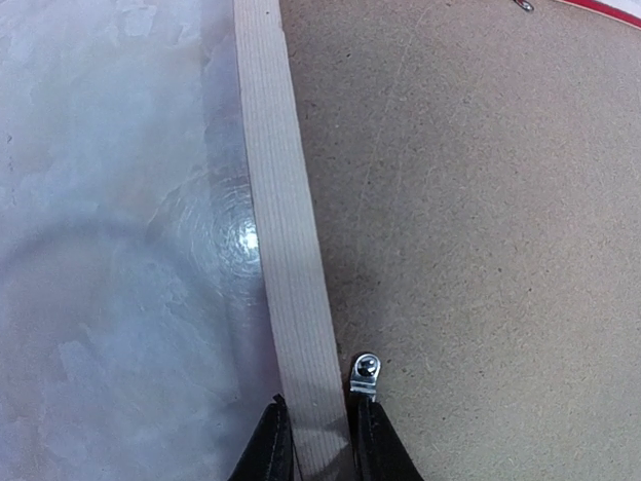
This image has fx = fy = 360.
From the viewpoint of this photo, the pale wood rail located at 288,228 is 0.104m away.
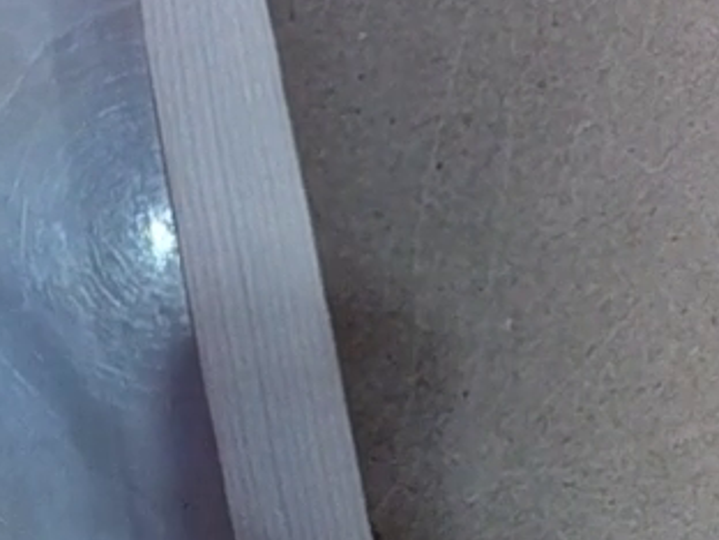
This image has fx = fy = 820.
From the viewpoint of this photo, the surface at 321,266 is 0.111m away.
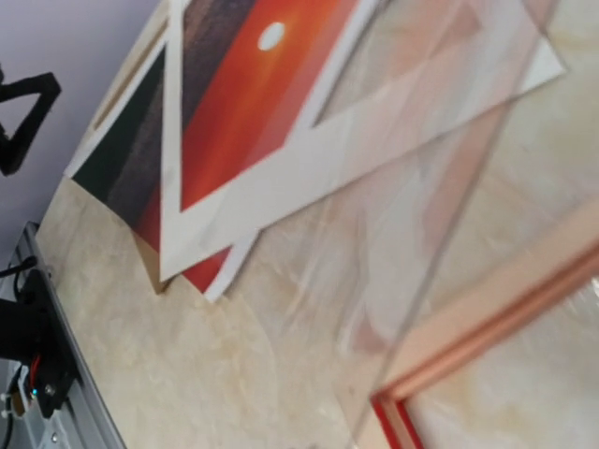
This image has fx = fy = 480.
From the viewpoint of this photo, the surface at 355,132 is 0.282m away.
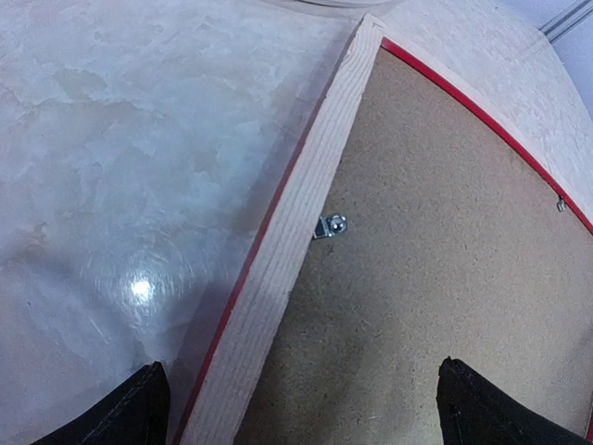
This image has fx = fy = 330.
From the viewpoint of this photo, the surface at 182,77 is 0.132m away.
